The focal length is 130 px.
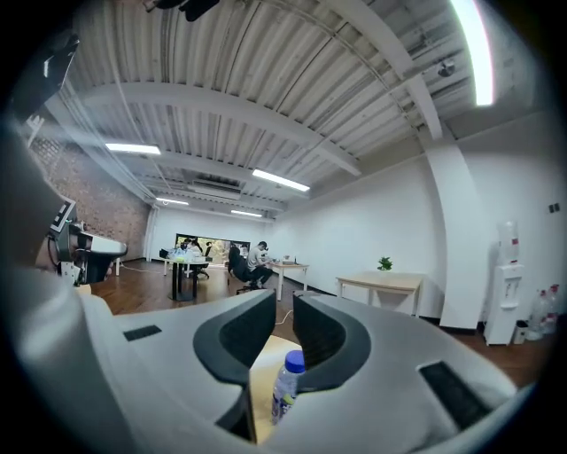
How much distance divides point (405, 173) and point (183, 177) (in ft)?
15.75

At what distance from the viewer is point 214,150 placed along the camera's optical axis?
2093 mm

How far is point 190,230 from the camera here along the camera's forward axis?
409.1cm

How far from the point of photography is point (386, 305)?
1.61 metres

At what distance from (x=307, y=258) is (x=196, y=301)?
2.60 meters

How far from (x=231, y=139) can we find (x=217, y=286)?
9.870 ft

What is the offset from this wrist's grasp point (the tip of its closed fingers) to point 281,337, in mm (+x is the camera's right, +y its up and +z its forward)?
(-48, -1172, 1119)

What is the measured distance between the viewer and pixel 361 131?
1558 millimetres

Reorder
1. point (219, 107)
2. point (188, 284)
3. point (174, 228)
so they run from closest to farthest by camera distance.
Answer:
point (219, 107), point (188, 284), point (174, 228)

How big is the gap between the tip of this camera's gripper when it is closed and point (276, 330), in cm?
173.4

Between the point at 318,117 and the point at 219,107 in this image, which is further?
the point at 318,117

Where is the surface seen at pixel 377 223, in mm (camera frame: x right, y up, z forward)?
(1490, 36, 1934)

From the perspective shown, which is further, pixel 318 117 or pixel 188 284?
pixel 188 284

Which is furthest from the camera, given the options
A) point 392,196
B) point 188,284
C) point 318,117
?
point 188,284

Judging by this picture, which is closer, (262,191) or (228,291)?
(228,291)

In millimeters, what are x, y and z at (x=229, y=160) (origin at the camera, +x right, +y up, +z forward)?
(-1158, 1337, 2429)

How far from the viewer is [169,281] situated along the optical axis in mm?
2308

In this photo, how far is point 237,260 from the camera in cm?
232.9

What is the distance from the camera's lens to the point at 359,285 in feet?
4.06

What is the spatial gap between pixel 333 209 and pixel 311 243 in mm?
1020

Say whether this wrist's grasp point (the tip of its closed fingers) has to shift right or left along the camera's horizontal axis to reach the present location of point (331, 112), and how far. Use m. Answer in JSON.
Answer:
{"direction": "right", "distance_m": 0.580}

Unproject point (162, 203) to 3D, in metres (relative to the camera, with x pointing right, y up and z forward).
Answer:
(-4.228, 0.774, 3.584)

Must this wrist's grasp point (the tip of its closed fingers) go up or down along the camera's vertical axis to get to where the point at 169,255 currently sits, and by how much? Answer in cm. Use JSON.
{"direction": "down", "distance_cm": 38.6}

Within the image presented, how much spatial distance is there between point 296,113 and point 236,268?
2596 mm

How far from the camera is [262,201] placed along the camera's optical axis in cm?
438.5

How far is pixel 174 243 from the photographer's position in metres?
3.81

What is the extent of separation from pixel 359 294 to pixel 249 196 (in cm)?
393.9
